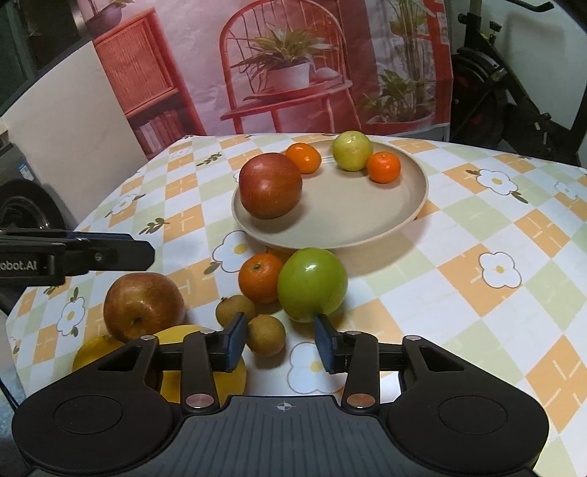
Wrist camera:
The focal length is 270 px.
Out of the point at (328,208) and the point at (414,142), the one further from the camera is the point at (414,142).
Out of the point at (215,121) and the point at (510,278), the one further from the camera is the point at (215,121).
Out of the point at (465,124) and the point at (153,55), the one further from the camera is the point at (465,124).
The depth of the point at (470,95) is 82.4 cm.
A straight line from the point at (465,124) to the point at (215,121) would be 109.5 cm long.
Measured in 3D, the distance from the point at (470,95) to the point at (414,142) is 96.2 cm.
